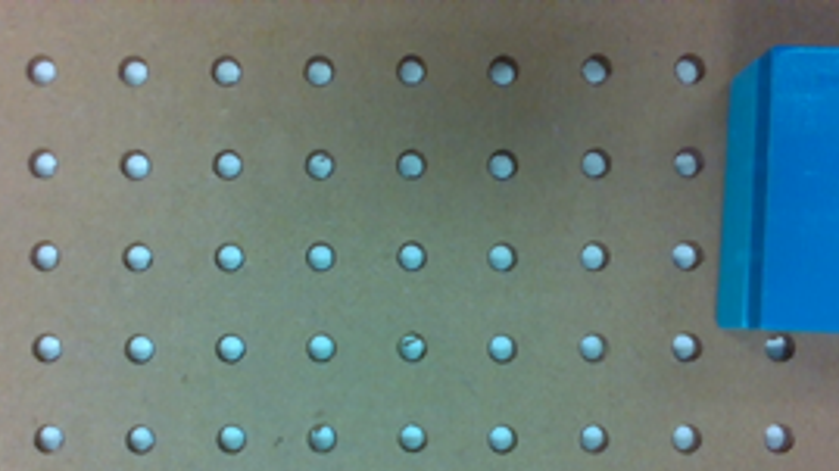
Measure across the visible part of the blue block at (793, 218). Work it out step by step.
Physical span ≈ 6.8 cm
Endpoints: (793, 48), (793, 329)
Apparent span = 329 − 48 = 281 px
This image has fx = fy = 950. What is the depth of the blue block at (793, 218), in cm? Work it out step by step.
Depth = focal length × physical span / apparent span = 950 × 6.8 / 281 = 23.0 cm
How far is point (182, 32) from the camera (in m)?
0.263
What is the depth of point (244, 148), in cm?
26.4
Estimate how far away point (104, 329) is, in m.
0.265
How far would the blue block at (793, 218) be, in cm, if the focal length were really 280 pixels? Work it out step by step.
Depth = focal length × physical span / apparent span = 280 × 6.8 / 281 = 6.8 cm
